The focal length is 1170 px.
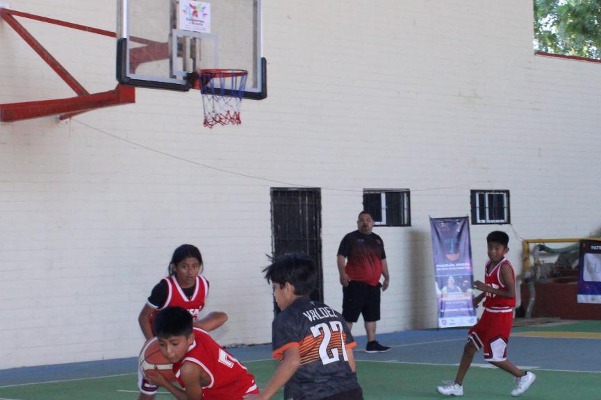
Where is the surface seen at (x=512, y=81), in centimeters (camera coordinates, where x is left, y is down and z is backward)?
(-421, -236, -2317)

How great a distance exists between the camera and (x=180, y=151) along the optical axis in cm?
1836

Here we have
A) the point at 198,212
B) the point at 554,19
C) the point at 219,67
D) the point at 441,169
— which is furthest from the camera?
the point at 554,19

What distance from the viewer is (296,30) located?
64.7ft

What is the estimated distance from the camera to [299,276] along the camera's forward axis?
641 cm

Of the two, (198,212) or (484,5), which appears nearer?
(198,212)

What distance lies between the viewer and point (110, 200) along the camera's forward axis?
1759cm

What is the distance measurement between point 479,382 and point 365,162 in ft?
25.5

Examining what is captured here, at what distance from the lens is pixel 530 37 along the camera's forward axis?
77.6 ft

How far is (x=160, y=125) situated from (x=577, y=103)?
33.3 ft

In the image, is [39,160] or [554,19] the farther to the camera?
[554,19]

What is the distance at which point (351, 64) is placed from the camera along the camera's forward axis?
20521 millimetres

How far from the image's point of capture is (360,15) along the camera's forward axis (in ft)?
68.0

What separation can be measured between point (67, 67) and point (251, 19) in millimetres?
3260

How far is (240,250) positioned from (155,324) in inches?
487

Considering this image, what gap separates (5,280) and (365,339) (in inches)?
244

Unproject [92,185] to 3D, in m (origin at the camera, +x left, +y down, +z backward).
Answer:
(3.02, -0.21, -17.41)

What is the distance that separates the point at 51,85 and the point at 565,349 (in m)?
8.37

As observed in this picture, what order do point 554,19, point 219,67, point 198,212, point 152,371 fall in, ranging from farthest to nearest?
point 554,19 > point 198,212 > point 219,67 > point 152,371

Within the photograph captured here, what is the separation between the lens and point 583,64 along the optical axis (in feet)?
80.8

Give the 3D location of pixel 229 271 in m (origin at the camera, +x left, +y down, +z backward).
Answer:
(1.13, 1.14, -18.87)

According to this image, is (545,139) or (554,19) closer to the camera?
(545,139)

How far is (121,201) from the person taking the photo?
1771 cm
